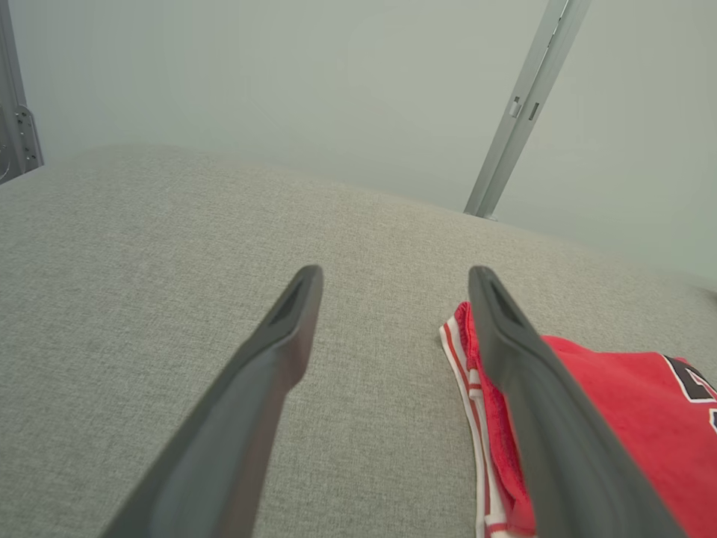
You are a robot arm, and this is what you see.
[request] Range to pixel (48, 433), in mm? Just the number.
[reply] 176
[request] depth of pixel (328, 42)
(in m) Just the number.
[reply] 0.601
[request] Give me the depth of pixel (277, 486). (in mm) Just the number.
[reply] 179
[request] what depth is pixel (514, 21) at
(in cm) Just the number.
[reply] 55.6
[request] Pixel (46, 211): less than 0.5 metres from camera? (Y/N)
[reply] Y
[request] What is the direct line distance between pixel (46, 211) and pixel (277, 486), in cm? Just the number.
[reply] 28.3
